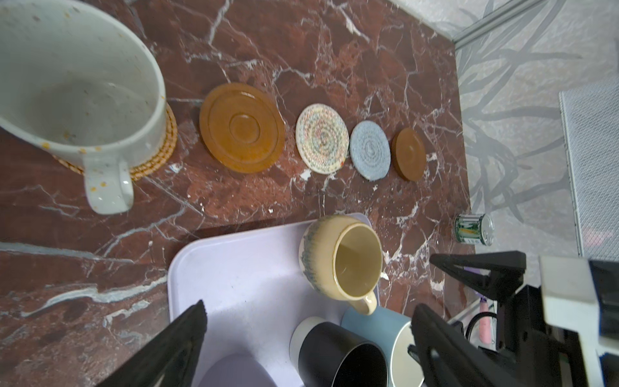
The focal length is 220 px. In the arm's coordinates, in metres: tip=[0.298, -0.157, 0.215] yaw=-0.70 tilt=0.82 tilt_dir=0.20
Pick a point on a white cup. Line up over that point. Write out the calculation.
White cup: at (77, 84)
Where the gripper would land: (217, 259)
Error right in the picture ≈ -0.127 m
Error up in the picture ≈ 0.153 m
Picture right, in the arm's axes = (cos(yaw), sin(yaw)) = (cos(-0.70), sin(-0.70)) = (0.765, -0.644)
Picture up, in the arm's axes = (-sin(yaw), cos(yaw)) = (0.644, 0.765)
Move = error right · picture right + error up · picture up = -0.127 · (0.765, -0.644) + 0.153 · (0.644, 0.765) = (0.001, 0.199) m
Target = tip + move = (0.298, -0.157) + (0.001, 0.199) = (0.299, 0.042) m
Length of the move = √(0.001² + 0.199²) = 0.199 m
Already lined up (within 0.02 m)? 0.199 ≥ 0.02, so no
